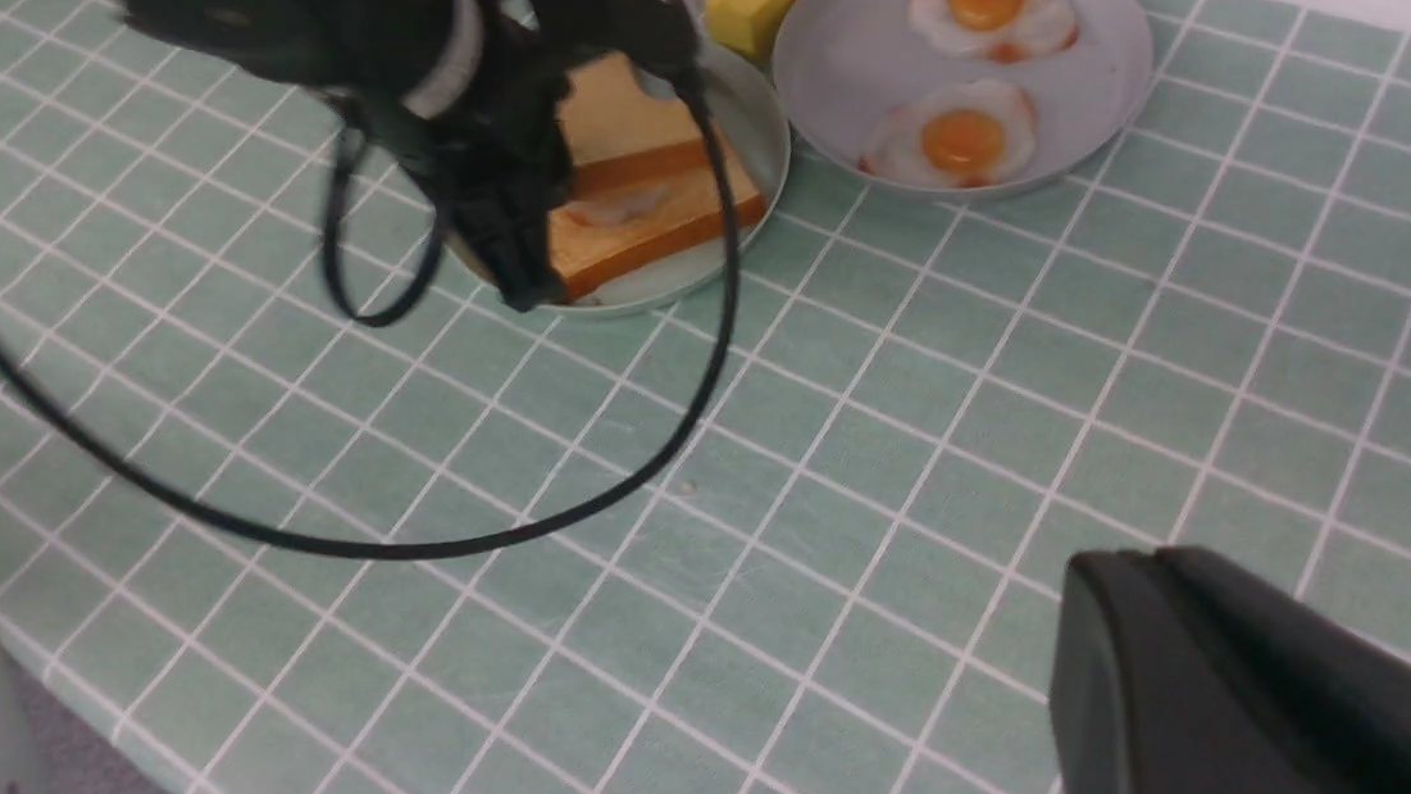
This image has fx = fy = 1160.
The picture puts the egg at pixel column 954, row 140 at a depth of 57.5 cm.
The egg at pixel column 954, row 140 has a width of 7.8 cm.
